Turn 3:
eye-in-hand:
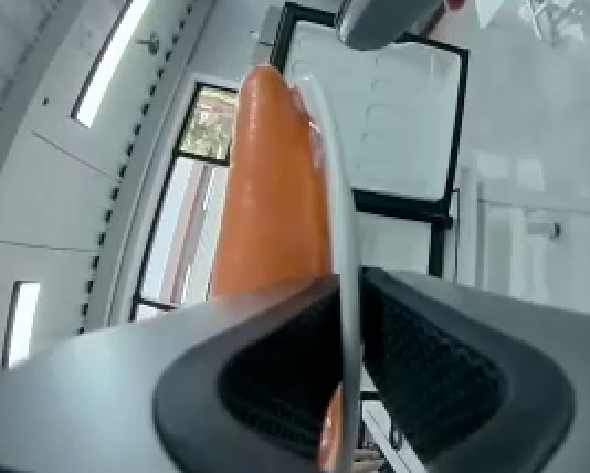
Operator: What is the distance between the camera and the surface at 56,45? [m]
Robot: 1.59 meters
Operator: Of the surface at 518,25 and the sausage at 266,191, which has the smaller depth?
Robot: the sausage at 266,191
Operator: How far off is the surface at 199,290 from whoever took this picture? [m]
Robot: 3.90 meters
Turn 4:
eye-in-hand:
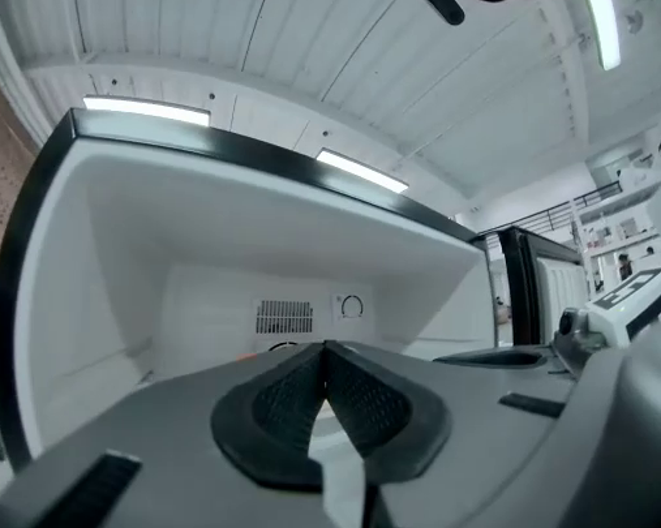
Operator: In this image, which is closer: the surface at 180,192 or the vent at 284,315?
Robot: the surface at 180,192
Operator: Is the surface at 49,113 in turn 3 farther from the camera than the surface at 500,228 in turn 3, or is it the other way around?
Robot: the surface at 49,113 in turn 3
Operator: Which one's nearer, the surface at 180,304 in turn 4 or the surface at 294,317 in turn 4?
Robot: the surface at 180,304 in turn 4
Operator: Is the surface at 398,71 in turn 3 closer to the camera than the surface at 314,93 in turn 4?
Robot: yes
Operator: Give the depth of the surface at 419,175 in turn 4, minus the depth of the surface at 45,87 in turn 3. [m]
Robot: 0.65 meters
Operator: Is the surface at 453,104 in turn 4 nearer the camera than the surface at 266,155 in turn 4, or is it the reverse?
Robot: the surface at 266,155 in turn 4
